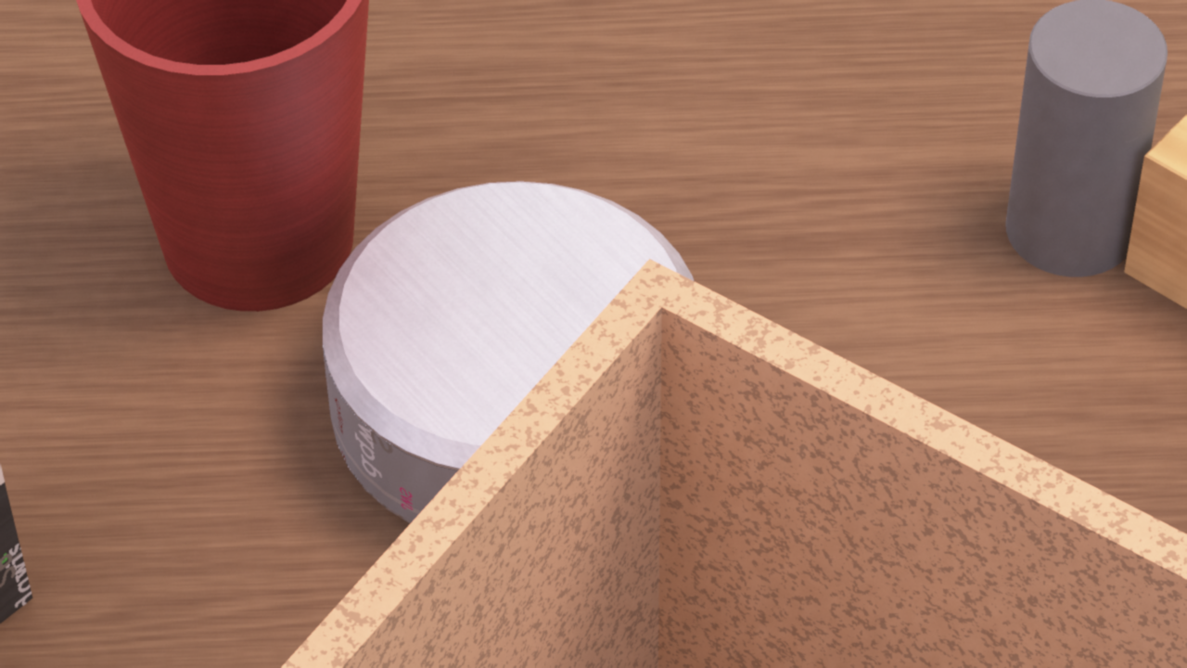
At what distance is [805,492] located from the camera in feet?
1.646

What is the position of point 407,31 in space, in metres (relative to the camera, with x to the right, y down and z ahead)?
(-0.047, -0.077, 0.839)

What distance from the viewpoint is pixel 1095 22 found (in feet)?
2.464

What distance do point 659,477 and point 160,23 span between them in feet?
0.920

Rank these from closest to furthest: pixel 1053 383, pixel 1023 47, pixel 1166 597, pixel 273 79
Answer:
pixel 1166 597
pixel 273 79
pixel 1053 383
pixel 1023 47

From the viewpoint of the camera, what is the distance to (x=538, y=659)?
1.686 ft

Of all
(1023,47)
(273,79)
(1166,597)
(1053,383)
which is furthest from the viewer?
(1023,47)

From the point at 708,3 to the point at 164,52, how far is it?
0.496 feet

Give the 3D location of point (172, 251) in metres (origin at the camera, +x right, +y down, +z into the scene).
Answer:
(-0.098, -0.019, 0.772)

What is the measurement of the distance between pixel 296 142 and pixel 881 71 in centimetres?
17.0

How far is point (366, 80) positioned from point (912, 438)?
0.376 metres

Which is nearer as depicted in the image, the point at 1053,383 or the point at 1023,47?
the point at 1053,383

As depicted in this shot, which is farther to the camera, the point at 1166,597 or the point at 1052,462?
the point at 1052,462

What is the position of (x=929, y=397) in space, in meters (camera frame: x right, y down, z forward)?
(0.078, 0.015, 0.762)

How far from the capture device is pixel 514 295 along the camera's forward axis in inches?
28.99

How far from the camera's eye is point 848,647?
1.719 feet

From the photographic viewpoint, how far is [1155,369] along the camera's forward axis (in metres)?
0.766

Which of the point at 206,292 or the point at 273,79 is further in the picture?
the point at 206,292

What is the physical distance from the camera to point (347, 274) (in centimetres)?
74.2

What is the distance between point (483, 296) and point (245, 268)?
0.064 m

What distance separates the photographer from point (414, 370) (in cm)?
72.3

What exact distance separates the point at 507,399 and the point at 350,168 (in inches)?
3.08

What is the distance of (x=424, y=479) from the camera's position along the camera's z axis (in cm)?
71.8
